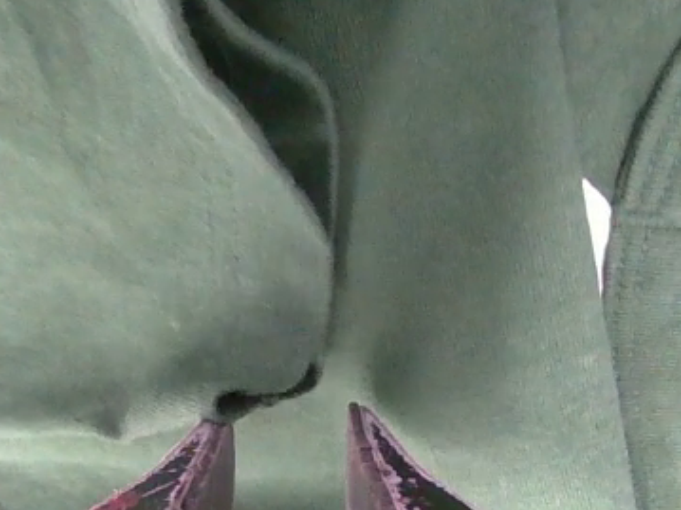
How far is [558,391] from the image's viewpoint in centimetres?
14.2

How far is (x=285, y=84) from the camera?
12.6 centimetres

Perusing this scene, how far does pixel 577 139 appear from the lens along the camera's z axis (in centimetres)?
12.2

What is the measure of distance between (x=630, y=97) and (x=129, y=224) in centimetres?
9.7

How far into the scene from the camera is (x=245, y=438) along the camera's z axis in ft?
0.573

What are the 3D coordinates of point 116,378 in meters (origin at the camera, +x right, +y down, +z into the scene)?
(-0.054, 0.030, 0.176)

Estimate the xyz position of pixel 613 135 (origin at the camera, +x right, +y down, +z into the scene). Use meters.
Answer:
(0.043, -0.019, 0.121)

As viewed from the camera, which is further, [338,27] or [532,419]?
[532,419]

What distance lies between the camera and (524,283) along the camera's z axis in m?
0.134

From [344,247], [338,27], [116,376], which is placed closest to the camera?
[338,27]

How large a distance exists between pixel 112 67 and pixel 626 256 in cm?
9.7

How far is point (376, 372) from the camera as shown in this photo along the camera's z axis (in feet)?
0.505

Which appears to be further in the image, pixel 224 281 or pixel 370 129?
pixel 224 281

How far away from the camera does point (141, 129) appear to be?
0.141 meters

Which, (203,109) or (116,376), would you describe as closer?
(203,109)

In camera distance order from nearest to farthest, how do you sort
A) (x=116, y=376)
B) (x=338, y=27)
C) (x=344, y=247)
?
1. (x=338, y=27)
2. (x=344, y=247)
3. (x=116, y=376)

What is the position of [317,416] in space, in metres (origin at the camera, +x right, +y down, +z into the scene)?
(-0.005, 0.036, 0.166)

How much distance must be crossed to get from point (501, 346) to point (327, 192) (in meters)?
0.044

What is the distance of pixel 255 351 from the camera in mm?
159

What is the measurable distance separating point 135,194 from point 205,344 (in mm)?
36

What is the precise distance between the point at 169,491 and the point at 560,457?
0.087 meters

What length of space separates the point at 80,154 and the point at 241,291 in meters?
0.042

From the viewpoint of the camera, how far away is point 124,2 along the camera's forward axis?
12.7 cm
